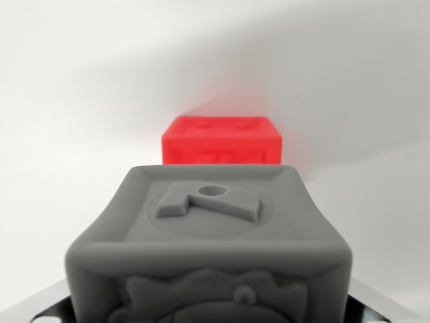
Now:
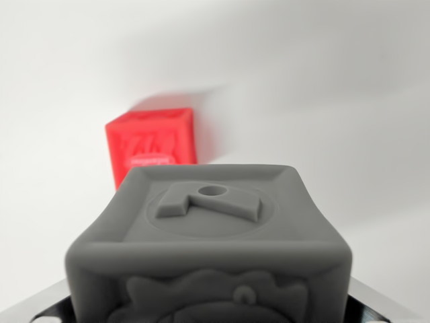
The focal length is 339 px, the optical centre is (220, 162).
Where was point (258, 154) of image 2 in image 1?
[347, 187]
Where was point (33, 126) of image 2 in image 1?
[49, 123]
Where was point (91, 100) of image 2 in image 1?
[131, 96]
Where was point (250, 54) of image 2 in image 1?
[360, 52]
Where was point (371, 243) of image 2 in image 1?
out of view
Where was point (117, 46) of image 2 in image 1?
[178, 24]
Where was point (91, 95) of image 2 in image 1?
[133, 88]
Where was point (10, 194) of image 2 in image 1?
[8, 211]
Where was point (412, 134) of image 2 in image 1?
out of view
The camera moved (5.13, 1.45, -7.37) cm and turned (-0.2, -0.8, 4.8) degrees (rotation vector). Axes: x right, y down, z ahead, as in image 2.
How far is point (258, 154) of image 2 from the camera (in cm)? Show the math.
In image 1: (347, 187)
Lens distortion: small
Without the rotation = (347, 187) rotated by (0.2, 0.8, -4.8) degrees = (354, 175)
Disparity in x = 354 − 258 = 96 px
Pixels from centre = 354 − 220 = 134 px
Depth = (focal length × move right − pixels from centre × move ahead) / disparity = (339 × 5.13 − 134 × (-7.37)) / 96 = (1739.07 − (-987.58)) / 96 = 2726.65 / 96 = 28.4 cm
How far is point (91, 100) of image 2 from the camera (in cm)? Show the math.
In image 1: (131, 96)
Lens distortion: small
Without the rotation = (131, 96) rotated by (0.2, 0.8, -4.8) degrees = (131, 102)
Disparity in x = 131 − 91 = 40 px
Pixels from centre = 131 − 220 = -89 px
Depth = (focal length × move right − pixels from centre × move ahead) / disparity = (339 × 5.13 − (-89) × (-7.37)) / 40 = (1739.07 − 655.93) / 40 = 1083.14 / 40 = 27.1 cm
